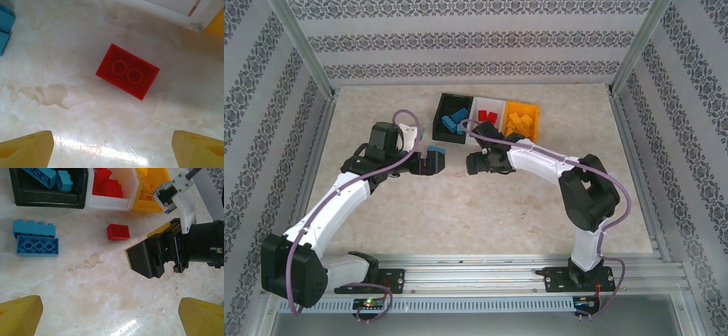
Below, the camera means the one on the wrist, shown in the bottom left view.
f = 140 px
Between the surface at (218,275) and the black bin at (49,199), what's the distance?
It's about 59 centimetres.
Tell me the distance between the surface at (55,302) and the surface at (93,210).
About 22 centimetres, straight-line.
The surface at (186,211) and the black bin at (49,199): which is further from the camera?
I think the black bin at (49,199).
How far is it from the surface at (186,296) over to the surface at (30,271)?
Looks like 40 centimetres.
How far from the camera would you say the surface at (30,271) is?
The camera is 24 centimetres from the surface at (30,271).
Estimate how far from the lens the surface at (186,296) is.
39 centimetres from the camera.
